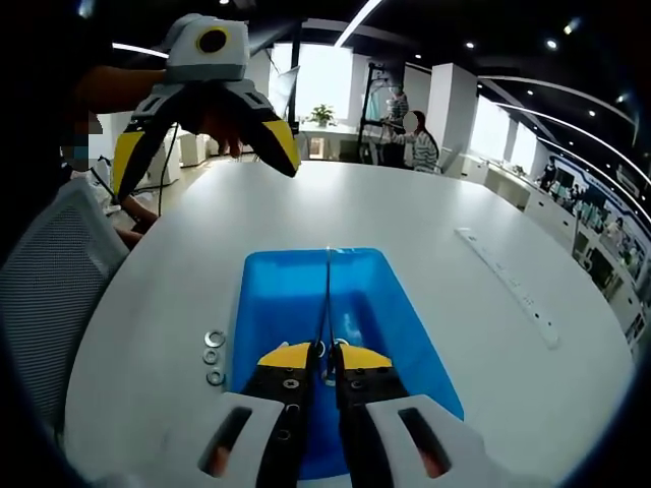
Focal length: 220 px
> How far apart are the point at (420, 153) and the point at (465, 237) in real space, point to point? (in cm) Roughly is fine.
I'd say 185 cm.
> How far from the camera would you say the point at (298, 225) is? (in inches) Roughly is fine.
That's 13 in.
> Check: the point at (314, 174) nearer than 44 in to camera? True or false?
True
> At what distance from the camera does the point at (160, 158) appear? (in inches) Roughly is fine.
Estimated at 87 in.
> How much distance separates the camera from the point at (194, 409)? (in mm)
About 102 mm from the camera.
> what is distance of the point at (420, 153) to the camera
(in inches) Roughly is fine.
Somewhere near 72 in.
